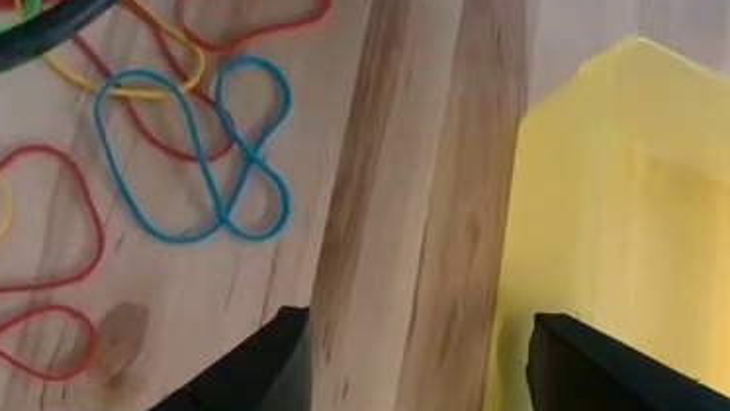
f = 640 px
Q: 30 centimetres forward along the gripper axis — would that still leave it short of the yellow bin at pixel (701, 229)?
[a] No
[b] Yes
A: [a] No
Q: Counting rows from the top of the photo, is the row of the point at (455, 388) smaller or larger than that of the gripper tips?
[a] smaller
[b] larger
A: [b] larger
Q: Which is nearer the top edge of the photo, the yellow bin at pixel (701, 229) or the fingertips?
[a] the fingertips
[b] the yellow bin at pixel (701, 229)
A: [b] the yellow bin at pixel (701, 229)
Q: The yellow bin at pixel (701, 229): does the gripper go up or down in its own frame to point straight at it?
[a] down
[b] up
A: [a] down
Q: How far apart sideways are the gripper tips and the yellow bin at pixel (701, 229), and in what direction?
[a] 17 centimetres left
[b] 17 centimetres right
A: [b] 17 centimetres right
